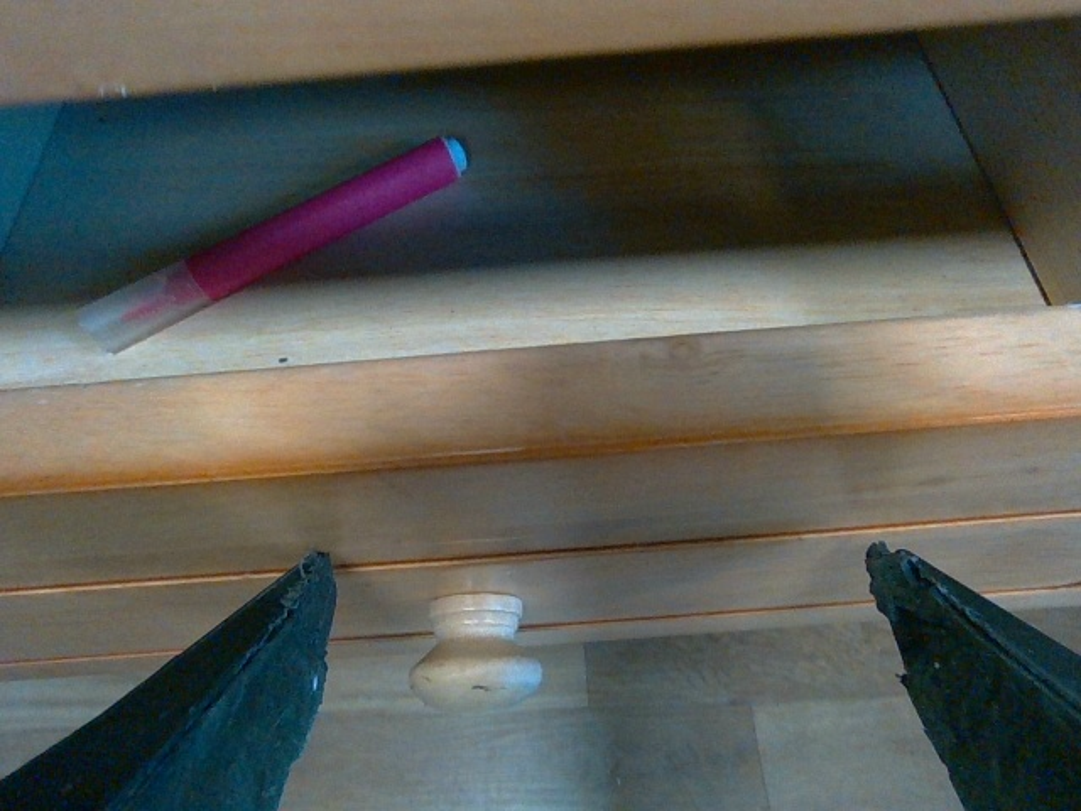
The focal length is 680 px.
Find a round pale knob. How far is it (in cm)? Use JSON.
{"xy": [477, 649], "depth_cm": 11.5}
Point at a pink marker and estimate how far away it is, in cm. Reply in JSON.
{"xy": [279, 242], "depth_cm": 20.4}
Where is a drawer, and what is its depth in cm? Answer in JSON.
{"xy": [541, 408], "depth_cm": 7.5}
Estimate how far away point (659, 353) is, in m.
0.07
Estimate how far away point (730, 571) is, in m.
0.12
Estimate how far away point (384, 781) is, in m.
0.41
